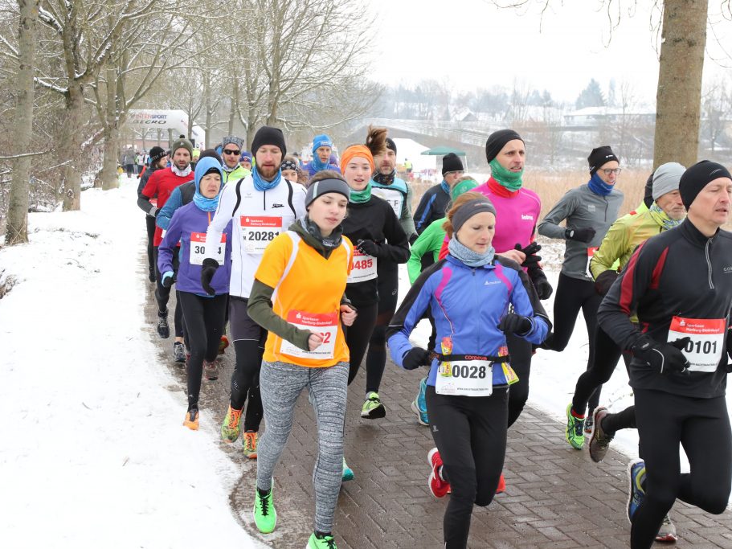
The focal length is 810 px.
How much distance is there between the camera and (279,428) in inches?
177

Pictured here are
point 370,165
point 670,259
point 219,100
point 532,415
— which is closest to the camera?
point 670,259

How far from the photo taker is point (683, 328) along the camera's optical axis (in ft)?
13.0

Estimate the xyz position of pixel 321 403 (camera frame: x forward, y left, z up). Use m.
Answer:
(4.36, 0.24, -0.69)

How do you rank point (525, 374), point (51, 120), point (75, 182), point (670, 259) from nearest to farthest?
point (670, 259) → point (525, 374) → point (75, 182) → point (51, 120)

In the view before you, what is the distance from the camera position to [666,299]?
13.1 ft

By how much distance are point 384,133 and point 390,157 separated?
35 cm

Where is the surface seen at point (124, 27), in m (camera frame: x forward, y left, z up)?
(24.56, 7.35, 7.52)

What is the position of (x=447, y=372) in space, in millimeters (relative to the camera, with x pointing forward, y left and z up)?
(4163, -418, -505)

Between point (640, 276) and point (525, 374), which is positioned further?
point (525, 374)

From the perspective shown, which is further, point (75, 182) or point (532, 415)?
point (75, 182)

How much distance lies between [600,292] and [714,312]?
109cm

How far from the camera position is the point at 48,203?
87.9 ft

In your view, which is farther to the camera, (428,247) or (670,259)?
(428,247)

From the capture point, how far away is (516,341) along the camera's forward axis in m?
4.99

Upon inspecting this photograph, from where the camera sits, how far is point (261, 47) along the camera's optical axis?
3203cm

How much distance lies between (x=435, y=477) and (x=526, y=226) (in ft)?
5.82

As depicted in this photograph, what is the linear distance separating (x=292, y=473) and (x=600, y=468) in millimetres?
2216

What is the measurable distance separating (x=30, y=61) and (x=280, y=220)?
10375 mm

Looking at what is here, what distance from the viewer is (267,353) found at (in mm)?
4480

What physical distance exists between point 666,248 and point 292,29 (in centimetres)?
3142

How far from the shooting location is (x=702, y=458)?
3.81 m

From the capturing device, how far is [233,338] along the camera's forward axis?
5528 mm
